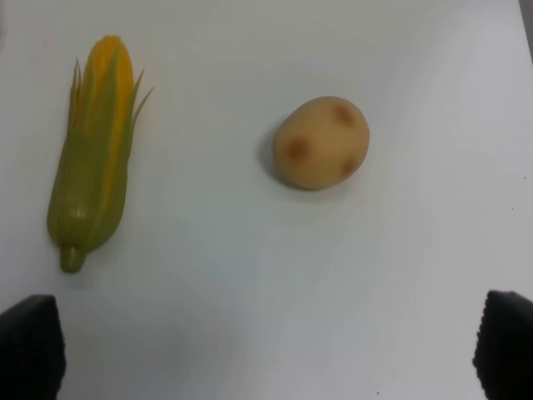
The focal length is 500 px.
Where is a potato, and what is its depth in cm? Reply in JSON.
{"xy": [321, 143], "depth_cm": 35.7}
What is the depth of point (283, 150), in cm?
36.7
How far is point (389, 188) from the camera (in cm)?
40.2
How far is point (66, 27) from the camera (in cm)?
46.1
